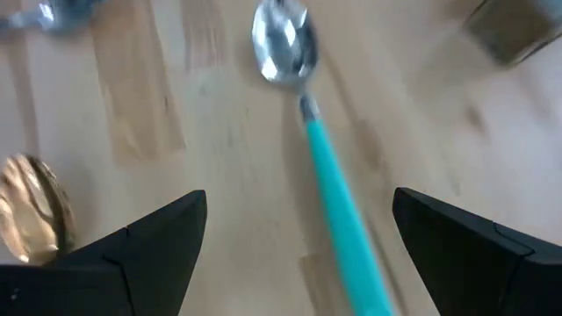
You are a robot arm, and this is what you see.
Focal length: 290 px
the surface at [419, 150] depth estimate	170 mm
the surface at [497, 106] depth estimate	175 mm
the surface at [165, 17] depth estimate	196 mm
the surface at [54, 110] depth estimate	182 mm
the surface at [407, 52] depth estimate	185 mm
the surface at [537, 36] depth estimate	148 mm
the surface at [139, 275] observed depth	64 mm
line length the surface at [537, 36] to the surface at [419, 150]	82 mm
